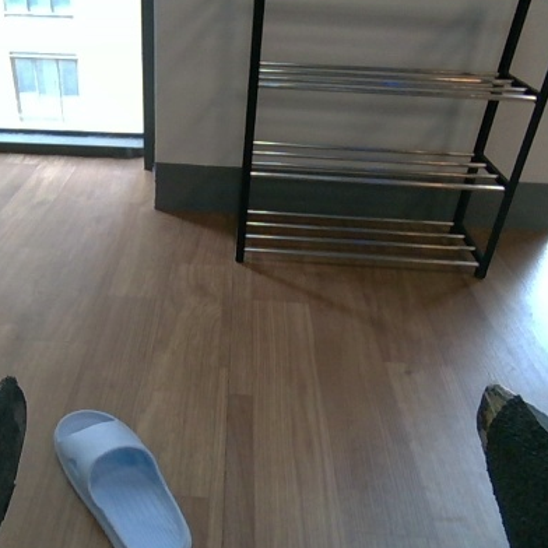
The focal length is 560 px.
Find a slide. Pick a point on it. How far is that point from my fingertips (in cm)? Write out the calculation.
Where the fingertips would meet: pixel (245, 398), depth ≈ 10.2 cm
Slide: pixel (123, 492), depth ≈ 63.8 cm
Ahead = object depth - fingertip depth = 63.8 - 10.2 = 53.6 cm
Right of the fingertips ≈ -9.3 cm
Down from the fingertips ≈ 22.2 cm
Total distance = sqrt(ahead^2 + right^2 + down^2) = sqrt(53.6^2 + (-9.3)^2 + 22.2^2) = 58.8 cm
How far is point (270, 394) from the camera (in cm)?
80.2
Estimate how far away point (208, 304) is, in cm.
98.9
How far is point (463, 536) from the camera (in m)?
0.622
